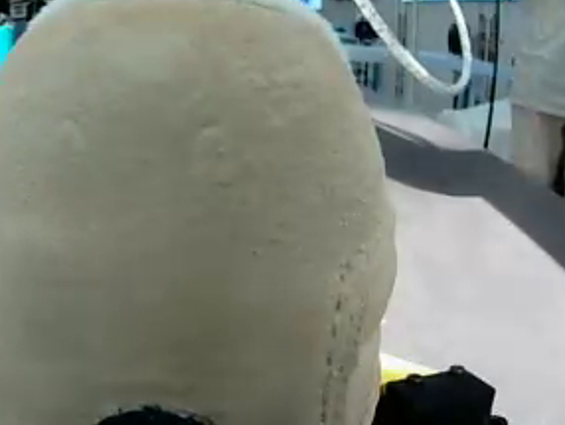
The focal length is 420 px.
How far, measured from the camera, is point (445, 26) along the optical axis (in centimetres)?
359.0

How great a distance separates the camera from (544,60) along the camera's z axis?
90.9 centimetres

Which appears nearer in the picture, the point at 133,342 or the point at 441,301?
the point at 133,342

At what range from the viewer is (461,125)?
76.82 inches

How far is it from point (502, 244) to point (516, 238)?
18 millimetres

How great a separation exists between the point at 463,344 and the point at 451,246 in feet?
0.30

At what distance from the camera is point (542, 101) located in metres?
0.94

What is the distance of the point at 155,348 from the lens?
53mm

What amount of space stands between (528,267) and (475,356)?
9.9 cm

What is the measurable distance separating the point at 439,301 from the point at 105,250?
0.18m

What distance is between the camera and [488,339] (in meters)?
0.17

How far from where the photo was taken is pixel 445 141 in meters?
0.47

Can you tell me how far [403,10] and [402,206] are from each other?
464.9 centimetres

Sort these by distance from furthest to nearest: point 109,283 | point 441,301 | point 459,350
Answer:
point 441,301
point 459,350
point 109,283

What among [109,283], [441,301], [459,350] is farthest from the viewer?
[441,301]

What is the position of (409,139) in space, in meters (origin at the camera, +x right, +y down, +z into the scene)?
(0.150, -0.081, 0.466)

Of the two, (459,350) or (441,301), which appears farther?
(441,301)

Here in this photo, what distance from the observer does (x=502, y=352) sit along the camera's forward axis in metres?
0.16

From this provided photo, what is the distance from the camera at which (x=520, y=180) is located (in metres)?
0.36

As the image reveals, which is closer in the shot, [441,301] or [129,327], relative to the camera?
[129,327]

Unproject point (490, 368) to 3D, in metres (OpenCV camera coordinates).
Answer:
(0.090, 0.064, 0.151)

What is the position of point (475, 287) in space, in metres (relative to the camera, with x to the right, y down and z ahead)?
(0.104, 0.040, 0.205)

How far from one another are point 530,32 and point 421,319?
1113 millimetres
